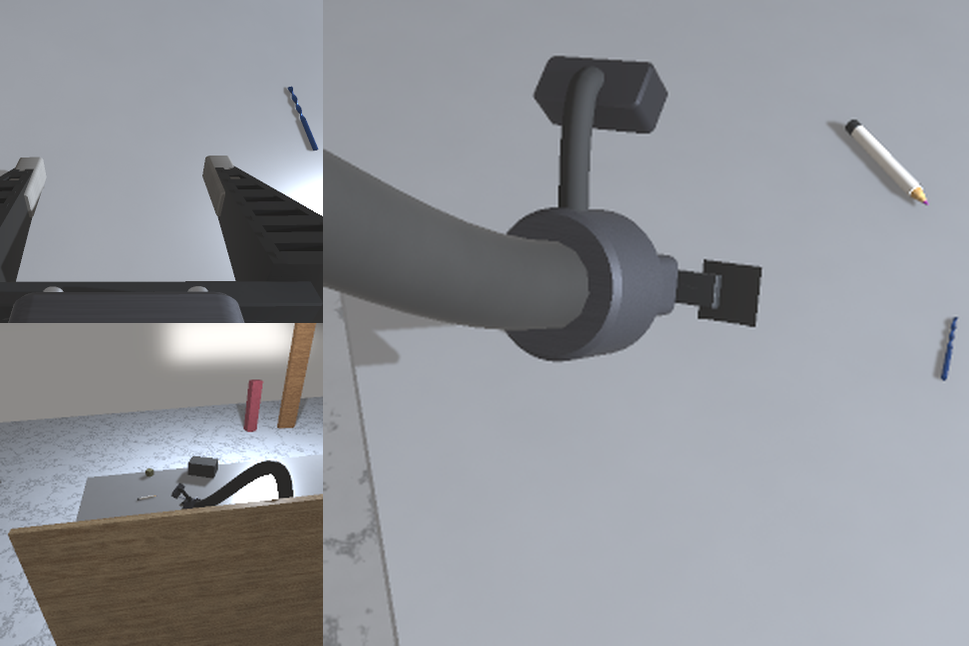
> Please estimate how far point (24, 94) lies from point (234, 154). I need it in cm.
13.5 centimetres
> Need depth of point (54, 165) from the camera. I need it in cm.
14.7 centimetres
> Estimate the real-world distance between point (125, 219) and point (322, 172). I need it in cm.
14.6 centimetres
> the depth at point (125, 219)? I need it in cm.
15.5 centimetres
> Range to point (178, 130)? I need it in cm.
18.3 centimetres
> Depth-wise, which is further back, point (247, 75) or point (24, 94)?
point (247, 75)
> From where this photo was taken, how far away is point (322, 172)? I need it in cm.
22.0 centimetres
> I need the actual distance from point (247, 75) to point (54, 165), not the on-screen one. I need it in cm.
15.7 centimetres
